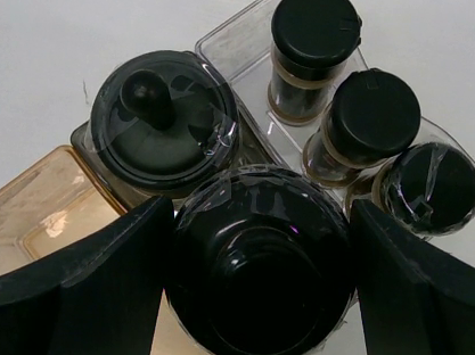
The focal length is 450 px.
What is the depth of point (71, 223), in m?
0.281
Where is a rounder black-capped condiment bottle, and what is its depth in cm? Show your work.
Location: (428, 189)
Edge pixels: (398, 157), (465, 223)
Span in pixels = √((465 − 398)² + (223 − 157)²) = 94 px
Actual span ≈ 4.0 cm
Distance = focal length × actual span / span in pixels = 450 × 4.0 / 94 = 19.1 cm
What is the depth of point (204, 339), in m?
0.119
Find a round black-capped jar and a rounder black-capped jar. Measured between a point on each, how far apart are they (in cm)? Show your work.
Round black-capped jar: pixel (259, 272), depth ≈ 10.8 cm
Rounder black-capped jar: pixel (370, 122), depth ≈ 19.4 cm
Difference in the image plane ≈ 6.2 cm
Depth difference = 19.4 − 10.8 = 8.6 cm
Straight-line distance = √(difference in the image plane² + depth difference²) = √(6.2² + 8.6²) = 10.6 cm
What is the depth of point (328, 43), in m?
0.199
